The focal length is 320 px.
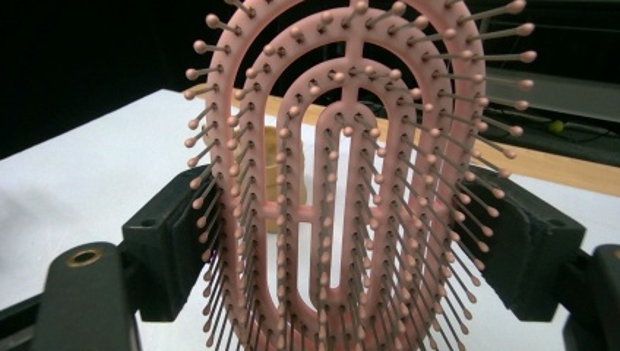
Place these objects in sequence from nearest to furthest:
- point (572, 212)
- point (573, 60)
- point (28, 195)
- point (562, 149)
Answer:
point (572, 212)
point (28, 195)
point (573, 60)
point (562, 149)

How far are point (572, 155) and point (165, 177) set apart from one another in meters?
1.900

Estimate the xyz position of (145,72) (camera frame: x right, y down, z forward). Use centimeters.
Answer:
(-69.1, -43.3, 133.2)

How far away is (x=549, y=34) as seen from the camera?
134.9 cm

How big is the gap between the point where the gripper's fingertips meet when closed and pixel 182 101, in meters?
0.524

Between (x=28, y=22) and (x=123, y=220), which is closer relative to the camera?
(x=123, y=220)

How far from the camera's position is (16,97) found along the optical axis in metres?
0.934

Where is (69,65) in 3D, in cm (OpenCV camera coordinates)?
(-80.0, -36.7, 105.1)

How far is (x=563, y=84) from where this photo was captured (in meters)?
1.367

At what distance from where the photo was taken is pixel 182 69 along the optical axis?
4.904 ft

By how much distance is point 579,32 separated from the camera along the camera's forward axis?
128.7cm

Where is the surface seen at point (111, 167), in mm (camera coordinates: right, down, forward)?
(-253, -10, 404)

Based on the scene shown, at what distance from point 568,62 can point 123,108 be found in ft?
5.567

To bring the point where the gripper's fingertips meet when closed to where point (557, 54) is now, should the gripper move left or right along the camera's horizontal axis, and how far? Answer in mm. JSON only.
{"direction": "right", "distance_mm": 1065}

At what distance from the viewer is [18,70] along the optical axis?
0.919 metres

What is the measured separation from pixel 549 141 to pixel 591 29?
2.049ft

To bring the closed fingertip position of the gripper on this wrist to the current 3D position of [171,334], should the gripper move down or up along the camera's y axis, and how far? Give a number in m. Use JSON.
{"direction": "down", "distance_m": 0.108}

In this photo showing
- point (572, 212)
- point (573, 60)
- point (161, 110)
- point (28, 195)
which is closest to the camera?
point (572, 212)

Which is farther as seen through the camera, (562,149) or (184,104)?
(562,149)

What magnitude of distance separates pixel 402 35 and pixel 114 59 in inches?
55.57

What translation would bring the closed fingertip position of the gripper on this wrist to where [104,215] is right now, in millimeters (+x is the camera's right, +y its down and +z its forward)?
(-224, 36, 220)

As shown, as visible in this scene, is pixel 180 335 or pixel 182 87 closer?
pixel 180 335

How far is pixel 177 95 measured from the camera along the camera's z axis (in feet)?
1.907

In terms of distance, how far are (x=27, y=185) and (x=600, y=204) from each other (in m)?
0.630

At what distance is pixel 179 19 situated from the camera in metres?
1.391

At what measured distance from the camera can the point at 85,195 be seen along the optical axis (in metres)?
0.361

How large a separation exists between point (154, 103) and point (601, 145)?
6.738 ft
